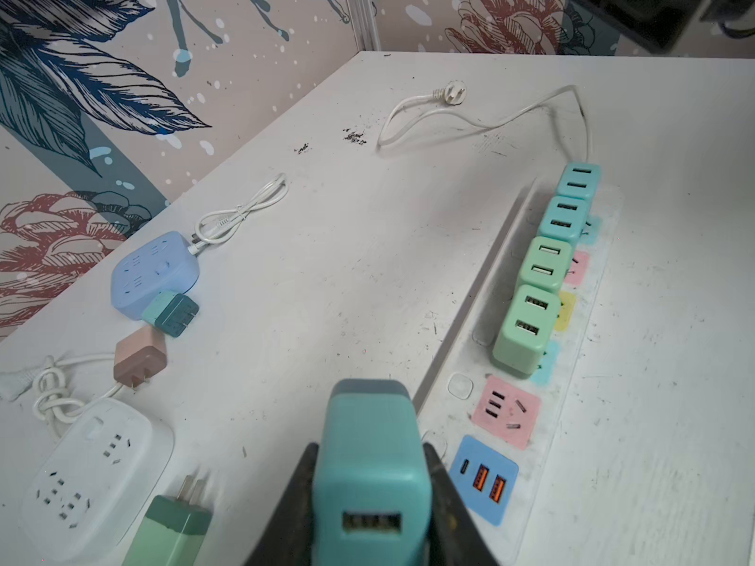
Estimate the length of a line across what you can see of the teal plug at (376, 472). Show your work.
Actual size ~ 2.5 cm
Edge pixels: (314, 472), (429, 472)
Apparent size = 429 - 314 = 115 px
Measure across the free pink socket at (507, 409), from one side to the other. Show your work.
Actual size ~ 3.2 cm
Edge pixels: (495, 435), (518, 388)
Apparent size = sqrt((518 - 495)**2 + (435 - 388)**2) = 52 px
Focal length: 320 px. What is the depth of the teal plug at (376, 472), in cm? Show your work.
Distance = focal length * actual size / apparent size = 320 * 2.5 / 115 = 7.0 cm
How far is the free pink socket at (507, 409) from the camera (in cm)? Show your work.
Distance = focal length * actual size / apparent size = 320 * 3.2 / 52 = 19.7 cm
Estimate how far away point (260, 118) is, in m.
0.648
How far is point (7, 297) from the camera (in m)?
0.448
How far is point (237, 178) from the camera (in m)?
0.538
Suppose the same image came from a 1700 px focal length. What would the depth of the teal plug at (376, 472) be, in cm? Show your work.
Distance = focal length * actual size / apparent size = 1700 * 2.5 / 115 = 37.0 cm
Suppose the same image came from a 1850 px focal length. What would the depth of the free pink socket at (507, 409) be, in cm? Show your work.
Distance = focal length * actual size / apparent size = 1850 * 3.2 / 52 = 113.8 cm
